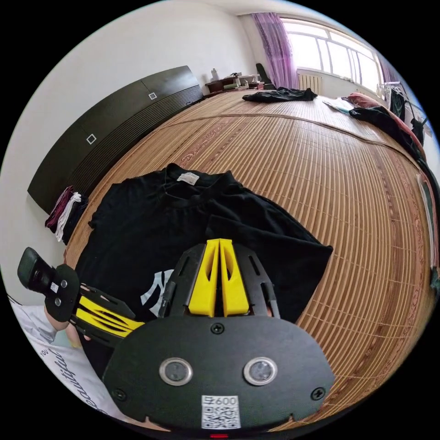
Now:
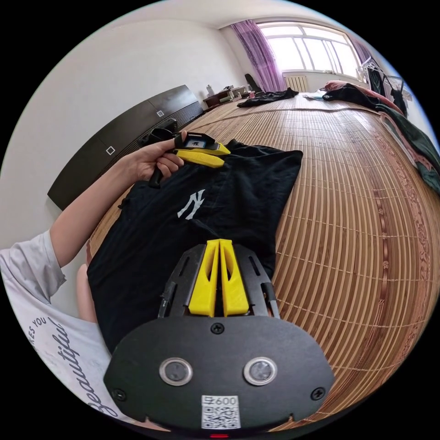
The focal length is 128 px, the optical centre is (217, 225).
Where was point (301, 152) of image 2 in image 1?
[332, 252]
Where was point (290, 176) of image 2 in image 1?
[300, 303]
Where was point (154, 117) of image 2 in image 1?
[145, 100]
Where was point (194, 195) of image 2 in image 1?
[160, 273]
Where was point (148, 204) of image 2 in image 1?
[112, 249]
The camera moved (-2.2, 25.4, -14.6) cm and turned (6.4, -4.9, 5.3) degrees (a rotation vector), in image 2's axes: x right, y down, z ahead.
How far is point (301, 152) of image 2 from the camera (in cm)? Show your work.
Match in image 1: (332, 252)
Lens distortion: too large to triangulate
Depth ≈ 29.0 cm
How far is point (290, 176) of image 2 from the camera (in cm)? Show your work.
Match in image 1: (300, 303)
Lens distortion: too large to triangulate
Depth ≈ 28.1 cm
